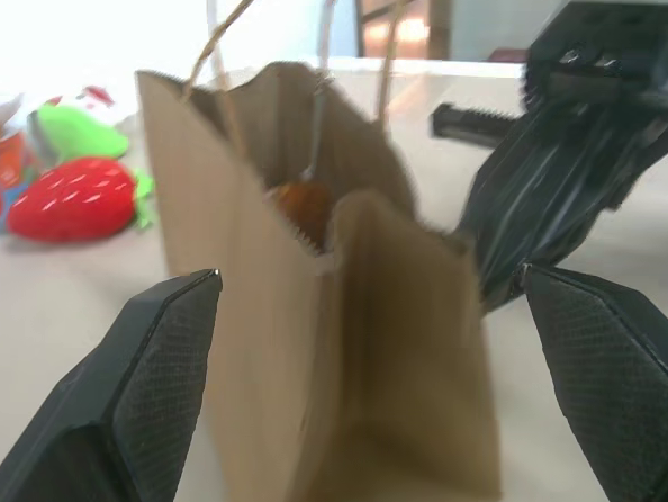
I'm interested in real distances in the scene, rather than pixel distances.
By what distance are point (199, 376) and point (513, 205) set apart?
3.54 inches

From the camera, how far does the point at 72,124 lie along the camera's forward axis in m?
0.515

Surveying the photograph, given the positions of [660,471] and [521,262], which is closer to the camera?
[660,471]

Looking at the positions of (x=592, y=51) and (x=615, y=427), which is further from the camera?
(x=592, y=51)

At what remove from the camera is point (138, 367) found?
6.2cm

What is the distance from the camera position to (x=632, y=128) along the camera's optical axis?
5.24 inches

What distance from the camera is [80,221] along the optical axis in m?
0.371

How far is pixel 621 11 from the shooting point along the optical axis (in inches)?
5.23

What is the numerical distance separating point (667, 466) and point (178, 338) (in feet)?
0.244

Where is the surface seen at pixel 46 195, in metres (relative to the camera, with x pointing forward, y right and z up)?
(0.374, -0.241, 0.047)

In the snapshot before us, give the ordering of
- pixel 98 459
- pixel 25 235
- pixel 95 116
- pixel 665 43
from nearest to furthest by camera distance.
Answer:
pixel 98 459
pixel 665 43
pixel 25 235
pixel 95 116

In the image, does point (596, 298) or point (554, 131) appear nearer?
point (596, 298)

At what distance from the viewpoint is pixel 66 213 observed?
1.210 feet

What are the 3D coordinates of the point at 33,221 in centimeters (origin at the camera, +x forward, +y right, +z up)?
(36.8, -24.9, 2.5)

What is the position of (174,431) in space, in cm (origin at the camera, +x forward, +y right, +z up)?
(7.2, -2.6, -2.9)

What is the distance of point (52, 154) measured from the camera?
0.531 m

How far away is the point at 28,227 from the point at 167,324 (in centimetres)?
37.6

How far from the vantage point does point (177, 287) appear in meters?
0.083

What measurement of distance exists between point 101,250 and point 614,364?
1.286ft

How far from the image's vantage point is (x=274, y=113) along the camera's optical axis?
0.901 feet

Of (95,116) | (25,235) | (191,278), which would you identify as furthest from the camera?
(95,116)

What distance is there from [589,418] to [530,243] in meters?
0.057

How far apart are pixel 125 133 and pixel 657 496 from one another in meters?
0.684
